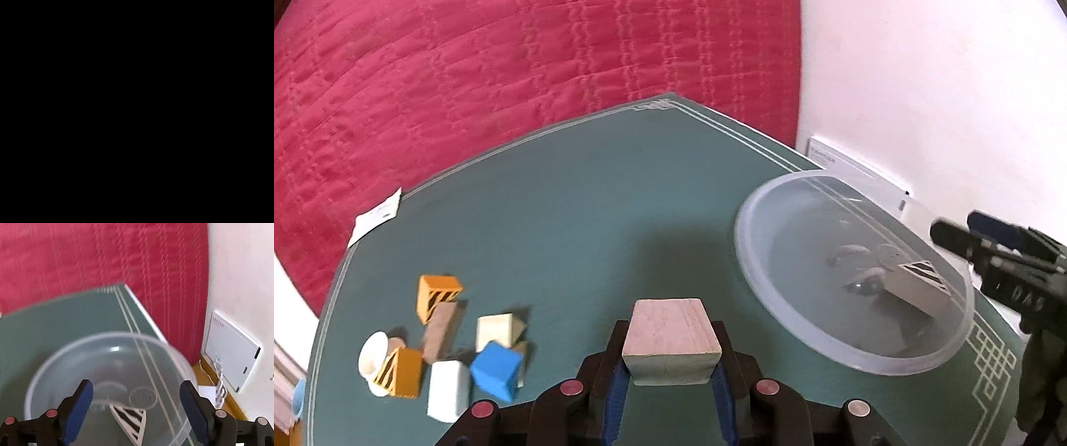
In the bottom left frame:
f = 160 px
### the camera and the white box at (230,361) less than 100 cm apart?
yes

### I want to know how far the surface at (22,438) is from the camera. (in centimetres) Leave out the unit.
5.1

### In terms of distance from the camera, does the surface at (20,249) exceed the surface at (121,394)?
yes

